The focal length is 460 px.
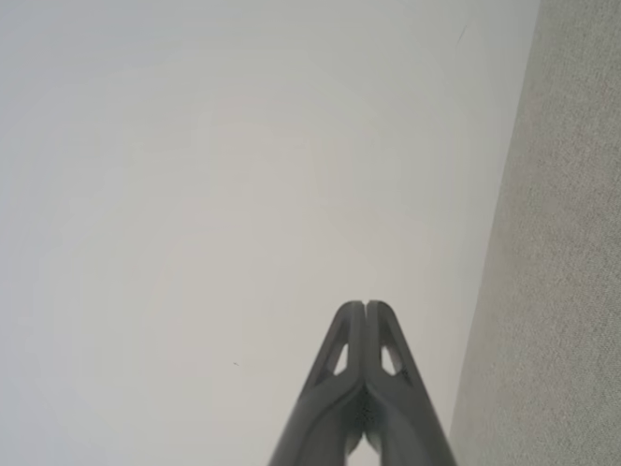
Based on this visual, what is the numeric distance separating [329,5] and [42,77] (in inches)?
12.76

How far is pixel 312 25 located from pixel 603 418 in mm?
466

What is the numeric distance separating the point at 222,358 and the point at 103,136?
13.93 inches

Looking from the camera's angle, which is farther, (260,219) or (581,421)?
(260,219)

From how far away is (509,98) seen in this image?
53.0cm

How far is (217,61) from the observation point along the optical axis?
0.527m

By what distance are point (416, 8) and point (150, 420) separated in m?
0.716

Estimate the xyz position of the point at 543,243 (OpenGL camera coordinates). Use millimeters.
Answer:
(141, -7, -265)

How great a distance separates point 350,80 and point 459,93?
132mm

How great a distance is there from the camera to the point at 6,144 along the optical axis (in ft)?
1.860

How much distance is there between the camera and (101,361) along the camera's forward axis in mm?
712

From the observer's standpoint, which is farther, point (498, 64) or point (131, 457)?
point (131, 457)

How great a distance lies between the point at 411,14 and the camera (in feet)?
1.646

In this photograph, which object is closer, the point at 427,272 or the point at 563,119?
the point at 563,119

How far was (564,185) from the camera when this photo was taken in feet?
0.793

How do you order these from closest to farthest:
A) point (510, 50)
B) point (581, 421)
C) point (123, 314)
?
point (581, 421), point (510, 50), point (123, 314)

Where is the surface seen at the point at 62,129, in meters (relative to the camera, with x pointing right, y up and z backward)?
(-0.284, 0.119, -0.557)

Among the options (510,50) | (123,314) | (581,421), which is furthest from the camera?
(123,314)

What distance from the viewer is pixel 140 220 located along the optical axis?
1.998 feet

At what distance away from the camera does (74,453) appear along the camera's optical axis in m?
0.801

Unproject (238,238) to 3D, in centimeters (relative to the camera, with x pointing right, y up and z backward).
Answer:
(-9.3, -0.7, -62.0)

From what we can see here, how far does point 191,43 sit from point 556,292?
448 millimetres

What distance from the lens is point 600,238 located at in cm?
20.5
